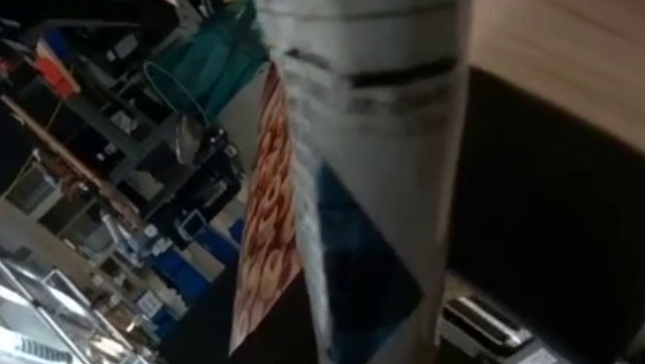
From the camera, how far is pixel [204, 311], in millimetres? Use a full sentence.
The z-distance from the camera to pixel [204, 311] is 5133 millimetres.
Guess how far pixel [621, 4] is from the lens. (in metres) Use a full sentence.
From the lens, pixel [621, 4] is about 0.325 metres away.
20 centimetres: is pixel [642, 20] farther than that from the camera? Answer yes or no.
Yes.
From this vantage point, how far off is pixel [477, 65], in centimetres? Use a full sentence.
The z-distance from the camera to pixel [477, 65] is 44.3 centimetres.
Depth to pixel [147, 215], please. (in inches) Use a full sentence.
Pixel [147, 215] appears at a camera distance of 161.0 inches.
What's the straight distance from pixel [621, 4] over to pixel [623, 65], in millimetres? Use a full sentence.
The vector from pixel [621, 4] to pixel [623, 65] has a length of 46 millimetres.
